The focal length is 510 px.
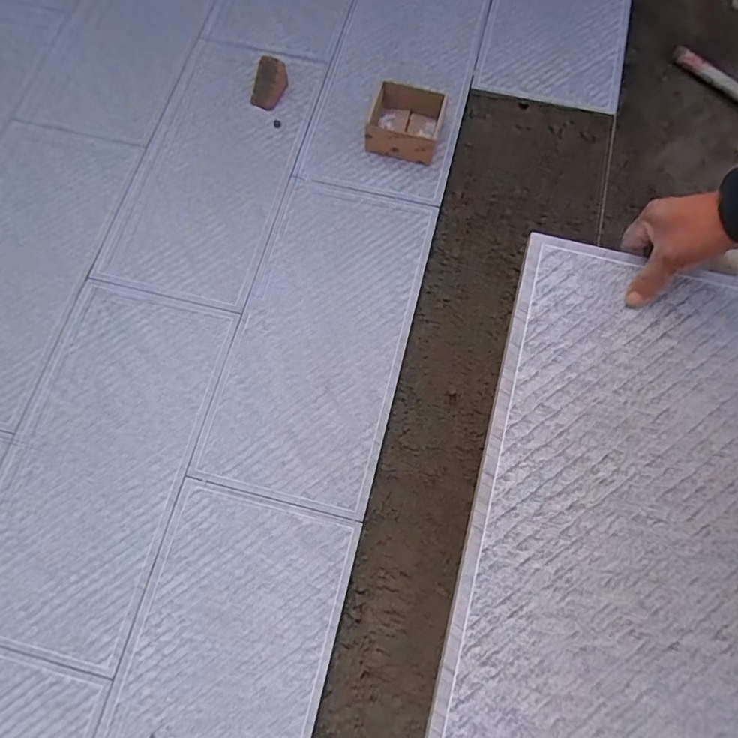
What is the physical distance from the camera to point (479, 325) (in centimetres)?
91.5

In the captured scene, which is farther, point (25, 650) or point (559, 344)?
point (25, 650)

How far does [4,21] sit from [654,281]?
1.436m

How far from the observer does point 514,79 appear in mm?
1076

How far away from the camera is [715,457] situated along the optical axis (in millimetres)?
495

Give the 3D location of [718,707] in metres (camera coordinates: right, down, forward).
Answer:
(0.309, 0.300, 0.451)

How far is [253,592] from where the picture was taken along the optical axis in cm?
77.8

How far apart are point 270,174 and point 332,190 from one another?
0.130 metres

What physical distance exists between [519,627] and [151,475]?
2.032ft

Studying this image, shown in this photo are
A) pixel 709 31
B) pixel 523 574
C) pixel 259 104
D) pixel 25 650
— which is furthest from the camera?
pixel 709 31

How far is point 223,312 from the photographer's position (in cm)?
92.1

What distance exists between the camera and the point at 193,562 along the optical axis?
0.792 m

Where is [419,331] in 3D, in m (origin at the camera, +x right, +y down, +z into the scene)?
(0.092, -0.068, 0.919)

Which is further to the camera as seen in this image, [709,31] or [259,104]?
[709,31]

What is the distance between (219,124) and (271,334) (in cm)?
47.9

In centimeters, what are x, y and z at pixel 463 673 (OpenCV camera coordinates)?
(8.5, 27.5, 45.9)

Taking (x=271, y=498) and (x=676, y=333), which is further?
(x=271, y=498)

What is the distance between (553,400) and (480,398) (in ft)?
1.190

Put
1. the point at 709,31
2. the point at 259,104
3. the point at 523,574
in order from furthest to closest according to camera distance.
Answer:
the point at 709,31 → the point at 259,104 → the point at 523,574

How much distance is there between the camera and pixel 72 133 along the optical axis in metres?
1.034

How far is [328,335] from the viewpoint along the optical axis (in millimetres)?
912

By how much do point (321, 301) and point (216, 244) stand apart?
23.3cm

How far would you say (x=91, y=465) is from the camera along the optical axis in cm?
83.6
